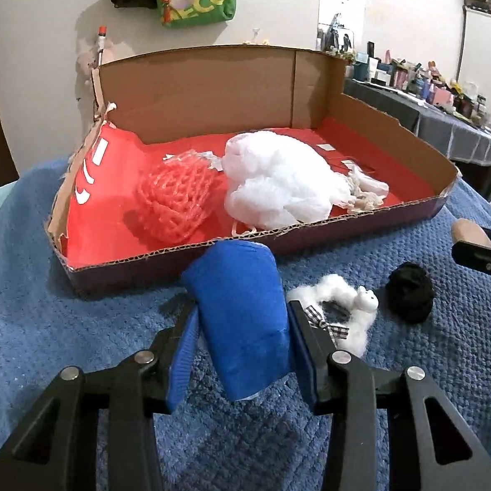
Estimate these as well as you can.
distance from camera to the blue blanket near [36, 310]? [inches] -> 5.7
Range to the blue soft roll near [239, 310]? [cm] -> 10.4
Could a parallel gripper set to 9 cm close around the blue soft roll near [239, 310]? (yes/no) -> Yes
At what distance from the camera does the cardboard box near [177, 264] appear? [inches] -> 6.1
